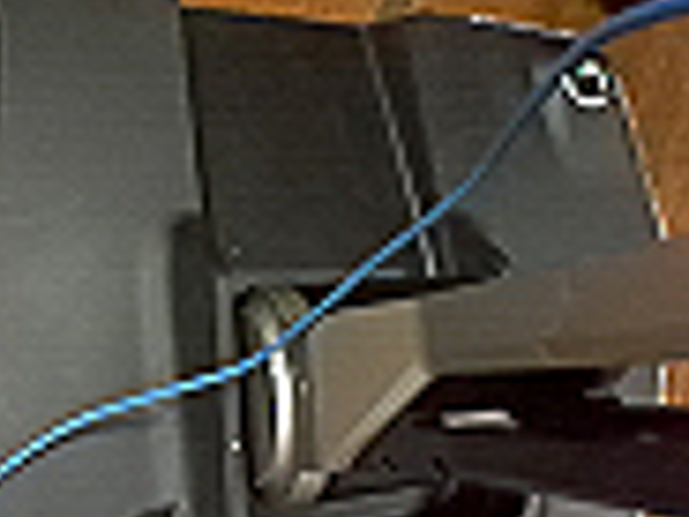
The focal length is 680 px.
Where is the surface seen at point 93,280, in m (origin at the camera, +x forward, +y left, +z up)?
(0.393, 0.149, -0.013)

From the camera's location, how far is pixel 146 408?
375 mm

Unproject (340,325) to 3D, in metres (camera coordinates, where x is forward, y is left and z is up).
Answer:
(0.315, 0.002, -0.031)

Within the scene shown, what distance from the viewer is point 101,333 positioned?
0.384m

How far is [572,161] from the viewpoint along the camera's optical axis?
597mm

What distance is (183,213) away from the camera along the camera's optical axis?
1.398ft

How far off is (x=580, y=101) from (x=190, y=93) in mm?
339

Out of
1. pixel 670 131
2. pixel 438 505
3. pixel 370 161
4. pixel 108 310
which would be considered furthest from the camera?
pixel 670 131

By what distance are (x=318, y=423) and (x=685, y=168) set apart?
949 millimetres

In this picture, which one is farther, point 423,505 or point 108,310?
point 423,505

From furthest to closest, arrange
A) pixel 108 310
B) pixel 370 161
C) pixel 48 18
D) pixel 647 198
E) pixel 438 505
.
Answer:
pixel 647 198 > pixel 370 161 > pixel 438 505 > pixel 48 18 > pixel 108 310

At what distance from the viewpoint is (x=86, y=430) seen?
362 millimetres

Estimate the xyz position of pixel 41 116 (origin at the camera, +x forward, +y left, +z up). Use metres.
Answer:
(0.411, 0.191, 0.090)

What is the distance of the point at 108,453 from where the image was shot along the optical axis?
36.3 centimetres

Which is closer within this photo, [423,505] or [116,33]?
[116,33]

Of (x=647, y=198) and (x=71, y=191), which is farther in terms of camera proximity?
(x=647, y=198)

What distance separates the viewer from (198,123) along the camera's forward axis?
485 mm

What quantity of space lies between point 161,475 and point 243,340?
8.7cm

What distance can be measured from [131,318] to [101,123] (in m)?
0.130

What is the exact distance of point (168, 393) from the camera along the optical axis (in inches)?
13.74

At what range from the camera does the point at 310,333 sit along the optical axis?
1.081ft

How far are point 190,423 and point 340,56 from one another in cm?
34.3

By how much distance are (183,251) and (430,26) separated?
1.000ft
